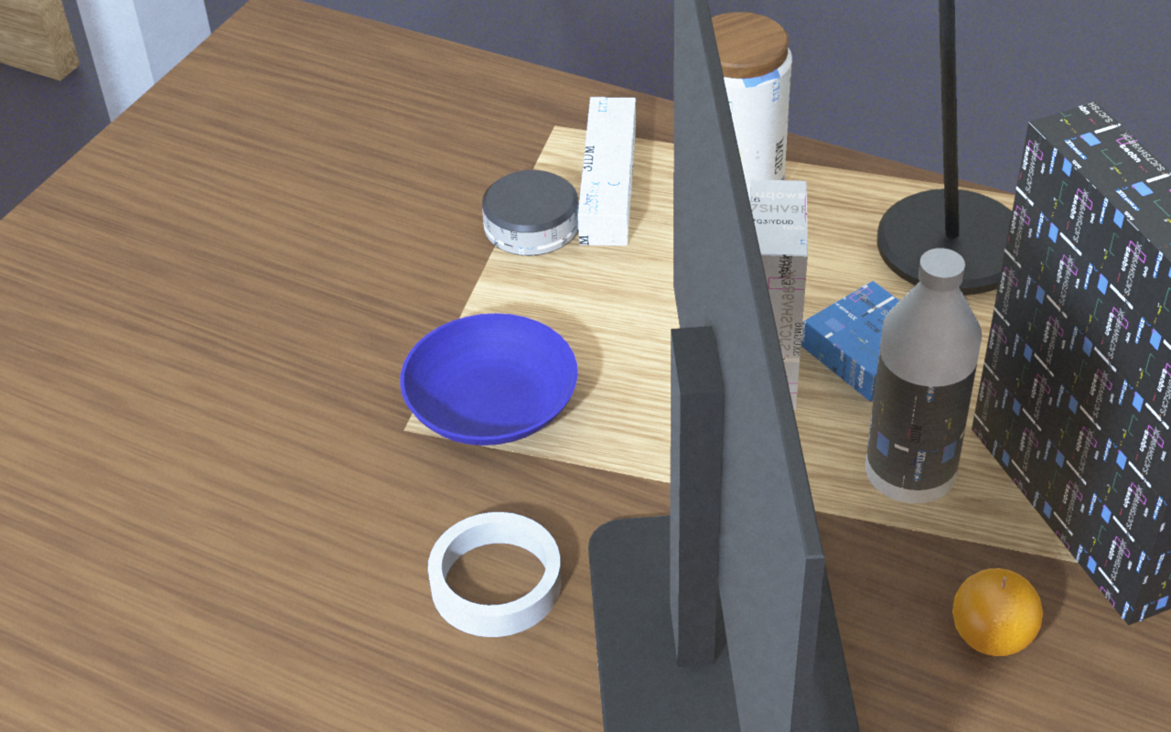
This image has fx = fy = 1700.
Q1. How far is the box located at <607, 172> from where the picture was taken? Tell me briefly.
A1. Approximately 152 centimetres.

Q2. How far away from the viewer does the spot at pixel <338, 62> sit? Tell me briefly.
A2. Depth: 171 centimetres.

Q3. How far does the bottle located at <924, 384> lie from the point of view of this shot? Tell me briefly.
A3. 119 centimetres from the camera.

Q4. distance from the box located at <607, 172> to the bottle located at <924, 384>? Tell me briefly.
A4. About 43 centimetres apart.

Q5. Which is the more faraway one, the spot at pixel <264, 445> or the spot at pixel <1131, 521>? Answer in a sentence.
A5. That would be the spot at pixel <264, 445>.

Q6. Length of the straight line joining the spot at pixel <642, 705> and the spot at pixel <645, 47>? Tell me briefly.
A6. approx 196 centimetres

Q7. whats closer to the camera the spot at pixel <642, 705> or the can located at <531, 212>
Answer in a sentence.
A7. The nearer one is the spot at pixel <642, 705>.

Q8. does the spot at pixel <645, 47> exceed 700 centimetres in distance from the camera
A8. no

